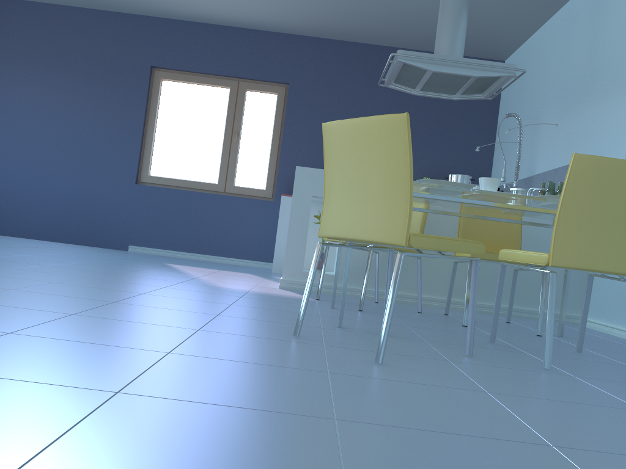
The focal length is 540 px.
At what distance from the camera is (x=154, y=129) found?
576cm

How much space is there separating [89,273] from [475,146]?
166 inches

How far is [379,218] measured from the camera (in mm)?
1580

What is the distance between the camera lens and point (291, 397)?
3.48 feet

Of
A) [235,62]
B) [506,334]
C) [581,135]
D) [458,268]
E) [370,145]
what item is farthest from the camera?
[235,62]

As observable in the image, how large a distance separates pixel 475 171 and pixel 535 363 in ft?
13.7

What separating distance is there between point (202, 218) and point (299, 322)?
413cm

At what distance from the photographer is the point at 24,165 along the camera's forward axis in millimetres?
5700

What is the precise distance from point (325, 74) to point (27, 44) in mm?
3165

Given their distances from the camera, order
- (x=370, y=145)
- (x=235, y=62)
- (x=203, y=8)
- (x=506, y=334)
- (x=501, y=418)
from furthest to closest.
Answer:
(x=235, y=62), (x=203, y=8), (x=506, y=334), (x=370, y=145), (x=501, y=418)

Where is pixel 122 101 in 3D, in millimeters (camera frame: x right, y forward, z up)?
(-2009, 5719, 1409)

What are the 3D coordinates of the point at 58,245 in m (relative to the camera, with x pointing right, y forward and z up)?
(-2.46, 5.24, -0.10)

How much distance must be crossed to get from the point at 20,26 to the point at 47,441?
6.22 metres

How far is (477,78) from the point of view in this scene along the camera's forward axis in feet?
12.1

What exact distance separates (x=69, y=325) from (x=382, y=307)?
75.9 inches

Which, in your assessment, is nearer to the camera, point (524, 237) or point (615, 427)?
point (615, 427)

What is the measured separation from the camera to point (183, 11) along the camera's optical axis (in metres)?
5.50

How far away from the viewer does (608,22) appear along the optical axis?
12.0ft

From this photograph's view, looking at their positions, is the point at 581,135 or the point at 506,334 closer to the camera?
the point at 506,334

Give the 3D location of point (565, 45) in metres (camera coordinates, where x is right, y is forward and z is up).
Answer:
(2.01, 4.30, 1.50)

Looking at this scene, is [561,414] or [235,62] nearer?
[561,414]

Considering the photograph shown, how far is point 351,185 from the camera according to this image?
1.66 m

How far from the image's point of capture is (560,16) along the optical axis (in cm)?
448
